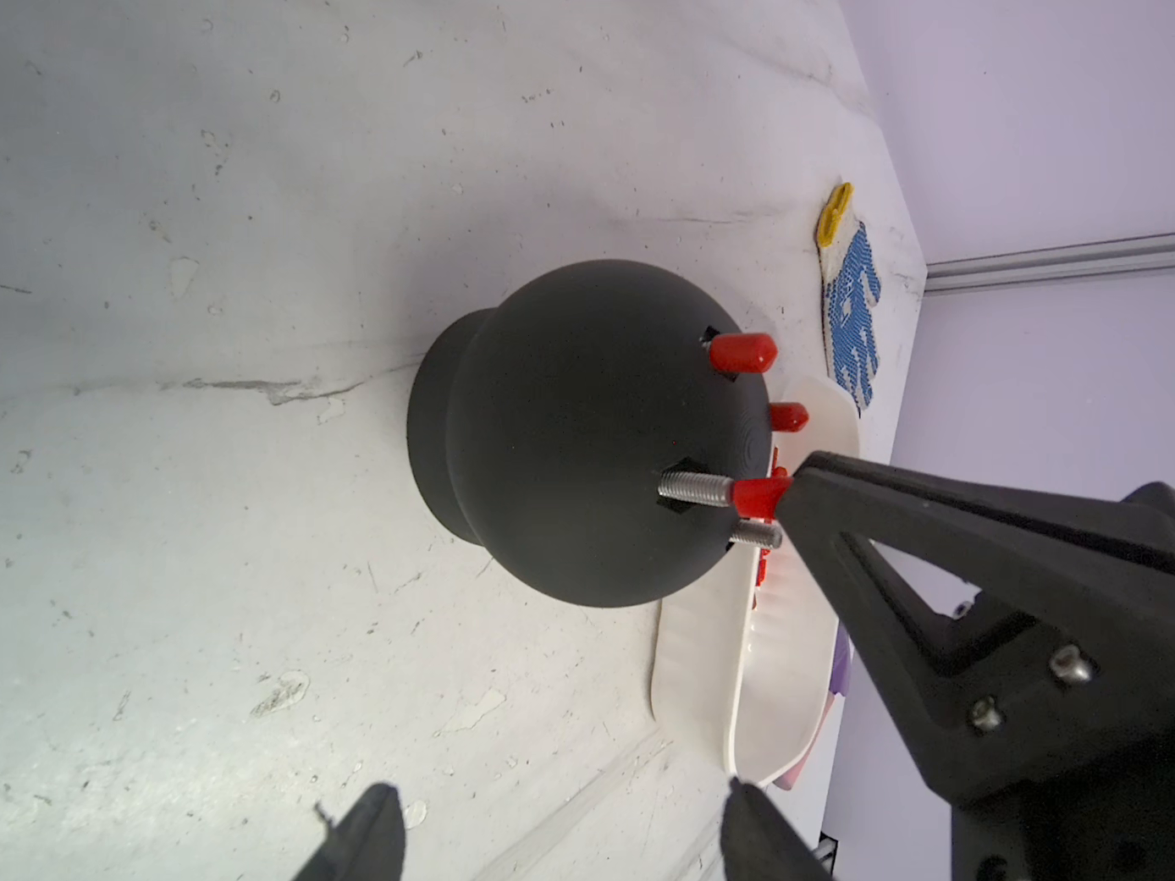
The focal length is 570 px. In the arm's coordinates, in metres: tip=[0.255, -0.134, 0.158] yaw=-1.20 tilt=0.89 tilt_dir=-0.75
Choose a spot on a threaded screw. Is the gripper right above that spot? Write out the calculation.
Threaded screw: pixel (692, 487)
Where the gripper would land: (256, 620)
Error right in the picture ≈ 0.075 m
Error up in the picture ≈ 0.044 m
Picture right, in the arm's axes = (cos(yaw), sin(yaw)) = (cos(-1.20), sin(-1.20)) = (0.362, -0.932)
Picture up, in the arm's axes = (-sin(yaw), cos(yaw)) = (0.932, 0.362)
Move = error right × picture right + error up × picture up = 0.075 × (0.362, -0.932) + 0.044 × (0.932, 0.362) = (0.068, -0.054) m
Target = tip + move = (0.255, -0.134) + (0.068, -0.054) = (0.323, -0.188) m
Length of the move = √(0.068² + (-0.054)²) = 0.087 m
Lined up (within 0.02 m)? 0.087 ≥ 0.02, so no
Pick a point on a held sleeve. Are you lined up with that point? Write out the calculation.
Held sleeve: pixel (756, 498)
Where the gripper would land: (256, 620)
Error right in the picture ≈ 0.079 m
Error up in the picture ≈ 0.042 m
Picture right, in the arm's axes = (cos(yaw), sin(yaw)) = (cos(-1.20), sin(-1.20)) = (0.362, -0.932)
Picture up, in the arm's axes = (-sin(yaw), cos(yaw)) = (0.932, 0.362)
Move = error right × picture right + error up × picture up = 0.079 × (0.362, -0.932) + 0.042 × (0.932, 0.362) = (0.068, -0.058) m
Target = tip + move = (0.255, -0.134) + (0.068, -0.058) = (0.323, -0.192) m
Length of the move = √(0.068² + (-0.058)²) = 0.089 m
Lined up (within 0.02 m)? 0.089 ≥ 0.02, so no
